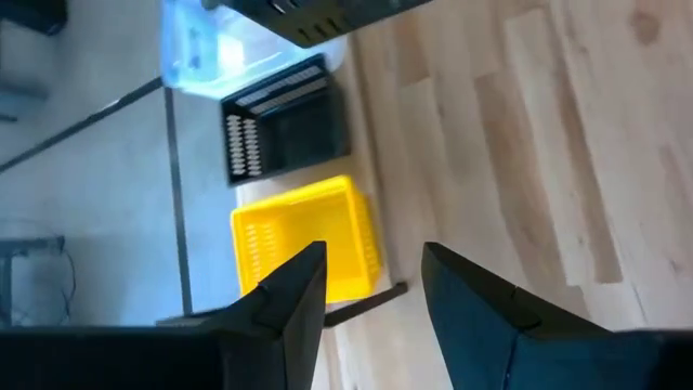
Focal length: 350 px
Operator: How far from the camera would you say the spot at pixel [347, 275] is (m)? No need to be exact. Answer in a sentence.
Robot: From the viewpoint of this photo, the spot at pixel [347, 275] is 0.42 m away.
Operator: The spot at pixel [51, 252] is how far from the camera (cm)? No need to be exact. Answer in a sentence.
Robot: The estimated depth of the spot at pixel [51, 252] from the camera is 249 cm.
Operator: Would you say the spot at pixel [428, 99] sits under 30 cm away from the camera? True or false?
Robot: false
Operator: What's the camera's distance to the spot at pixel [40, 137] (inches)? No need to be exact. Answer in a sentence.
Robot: In camera coordinates, the spot at pixel [40, 137] has a depth of 105 in.
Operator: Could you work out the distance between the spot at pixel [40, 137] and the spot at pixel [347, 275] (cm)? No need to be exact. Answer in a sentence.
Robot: The real-world distance between the spot at pixel [40, 137] and the spot at pixel [347, 275] is approximately 331 cm.
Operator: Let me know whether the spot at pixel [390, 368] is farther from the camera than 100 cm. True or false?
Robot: false
